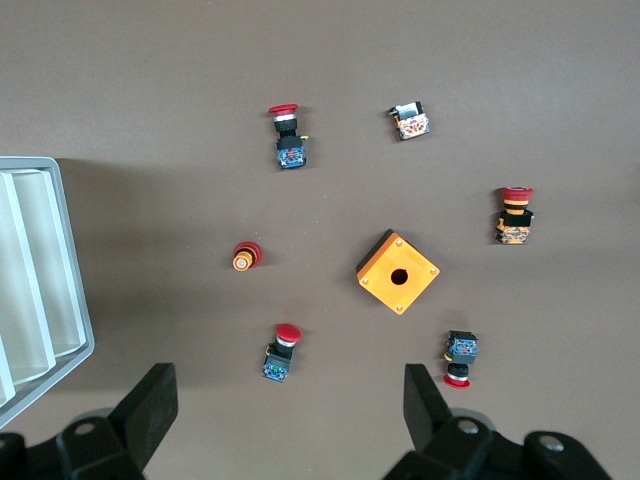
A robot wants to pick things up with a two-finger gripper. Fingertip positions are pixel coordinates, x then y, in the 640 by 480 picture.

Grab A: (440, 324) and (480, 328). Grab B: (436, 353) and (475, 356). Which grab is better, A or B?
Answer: B

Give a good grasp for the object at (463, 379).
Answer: [[437, 367], [474, 370]]

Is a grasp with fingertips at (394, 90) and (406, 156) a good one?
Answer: Yes

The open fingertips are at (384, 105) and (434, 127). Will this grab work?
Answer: Yes

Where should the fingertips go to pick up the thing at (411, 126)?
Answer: [[387, 128], [429, 114]]

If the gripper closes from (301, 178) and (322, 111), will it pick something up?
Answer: No

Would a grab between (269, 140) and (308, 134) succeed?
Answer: Yes

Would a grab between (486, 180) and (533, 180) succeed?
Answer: No

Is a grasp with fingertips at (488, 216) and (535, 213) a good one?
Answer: Yes

